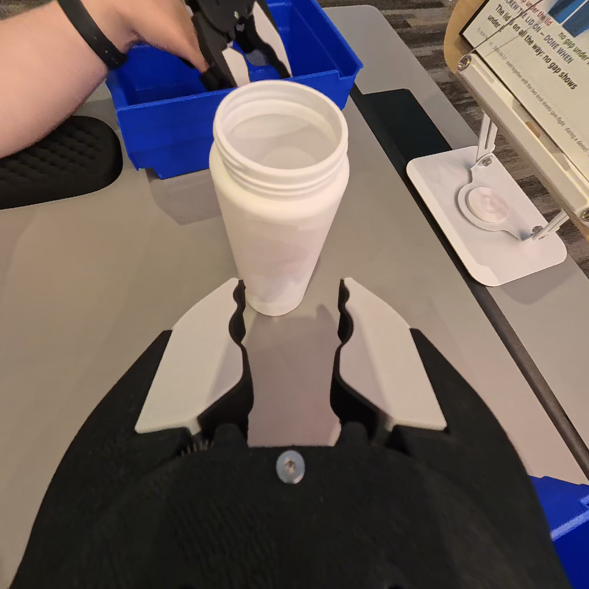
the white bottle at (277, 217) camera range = 118 millimeters
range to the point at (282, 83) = 120 millimeters
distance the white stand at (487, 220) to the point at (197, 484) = 445 millimeters
